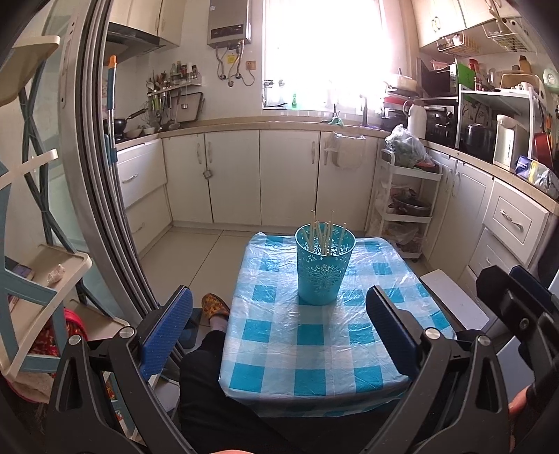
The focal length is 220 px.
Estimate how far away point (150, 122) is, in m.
1.54
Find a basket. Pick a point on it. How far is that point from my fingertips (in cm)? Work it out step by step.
Where the fingertips would meet: pixel (277, 282), depth ≈ 13.1 cm
Basket: pixel (321, 275), depth ≈ 41.9 cm
Forward = object depth − fingertip depth = 41.9 − 13.1 = 28.8 cm
Right of the fingertips ≈ 8.8 cm
Down from the fingertips ≈ 6.2 cm
Distance = √(forward² + right² + down²) = √(28.8² + 8.8² + 6.2²) = 30.7 cm
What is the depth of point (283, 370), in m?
0.33
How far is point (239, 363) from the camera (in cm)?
33.4
